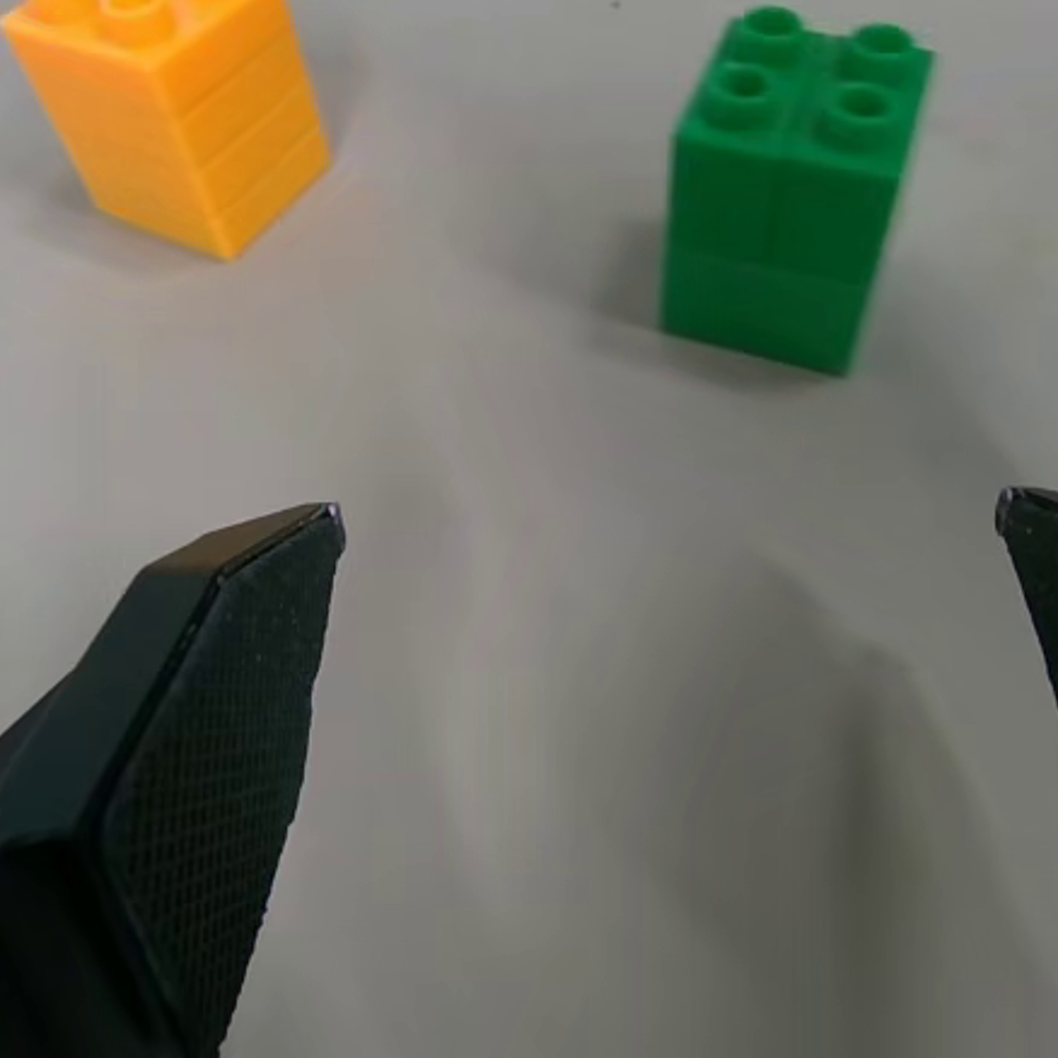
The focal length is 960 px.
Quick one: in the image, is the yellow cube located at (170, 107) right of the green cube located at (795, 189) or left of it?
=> left
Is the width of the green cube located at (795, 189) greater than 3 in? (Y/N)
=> N
